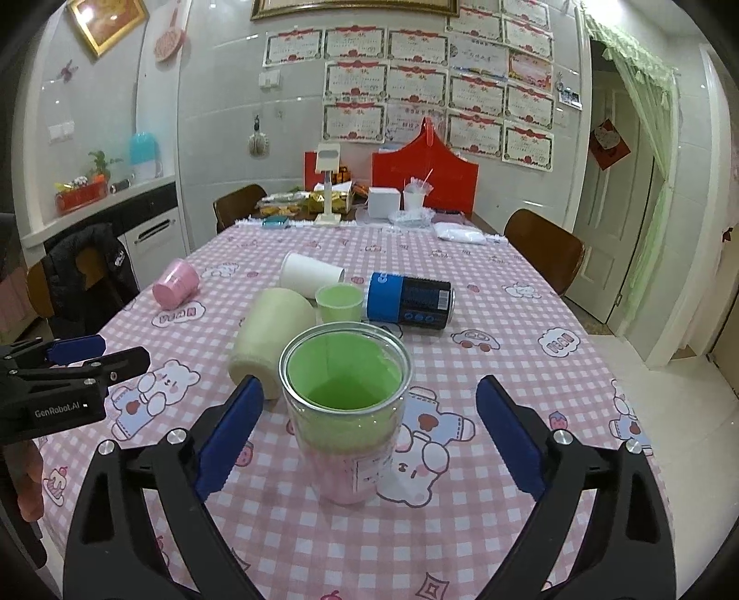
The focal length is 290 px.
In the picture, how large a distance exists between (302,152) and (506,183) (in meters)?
0.96

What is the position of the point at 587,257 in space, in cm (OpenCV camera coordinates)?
(175.2, -34.8, 178.0)

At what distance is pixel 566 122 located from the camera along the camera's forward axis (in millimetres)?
941

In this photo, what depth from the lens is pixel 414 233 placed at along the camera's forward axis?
2.479ft

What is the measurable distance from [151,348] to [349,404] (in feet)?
1.03

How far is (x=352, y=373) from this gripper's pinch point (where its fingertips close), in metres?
0.05

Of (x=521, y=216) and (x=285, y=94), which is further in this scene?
(x=285, y=94)

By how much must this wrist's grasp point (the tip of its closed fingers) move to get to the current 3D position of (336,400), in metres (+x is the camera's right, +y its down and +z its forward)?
(-0.023, 0.030, 0.052)

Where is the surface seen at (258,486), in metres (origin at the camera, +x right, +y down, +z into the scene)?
(-0.091, 0.154, 0.187)

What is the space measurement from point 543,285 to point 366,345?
52.7 cm

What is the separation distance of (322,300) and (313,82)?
1.16m

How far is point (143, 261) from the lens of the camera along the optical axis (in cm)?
105.8

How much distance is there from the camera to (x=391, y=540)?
0.16 metres

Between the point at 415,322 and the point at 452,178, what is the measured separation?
0.83m

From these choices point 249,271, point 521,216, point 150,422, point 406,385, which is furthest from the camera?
point 521,216

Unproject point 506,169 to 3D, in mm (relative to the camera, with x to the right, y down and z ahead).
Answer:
(645, -615, 1121)

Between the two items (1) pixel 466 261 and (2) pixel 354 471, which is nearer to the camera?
(2) pixel 354 471

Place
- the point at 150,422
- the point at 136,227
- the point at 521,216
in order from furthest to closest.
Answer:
the point at 136,227, the point at 521,216, the point at 150,422

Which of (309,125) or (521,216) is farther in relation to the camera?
(309,125)

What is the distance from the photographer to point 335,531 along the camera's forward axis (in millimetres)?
162

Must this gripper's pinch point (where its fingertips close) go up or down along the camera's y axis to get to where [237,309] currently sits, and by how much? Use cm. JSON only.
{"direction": "up", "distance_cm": 2.4}

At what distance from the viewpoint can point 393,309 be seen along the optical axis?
36.7cm

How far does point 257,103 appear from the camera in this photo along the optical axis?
1028mm

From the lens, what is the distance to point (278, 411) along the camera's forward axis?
259 millimetres

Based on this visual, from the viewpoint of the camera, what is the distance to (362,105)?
103.4 centimetres

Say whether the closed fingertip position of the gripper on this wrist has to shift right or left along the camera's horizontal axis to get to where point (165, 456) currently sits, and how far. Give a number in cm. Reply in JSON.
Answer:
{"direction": "left", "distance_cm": 5.9}

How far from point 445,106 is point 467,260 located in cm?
85.4
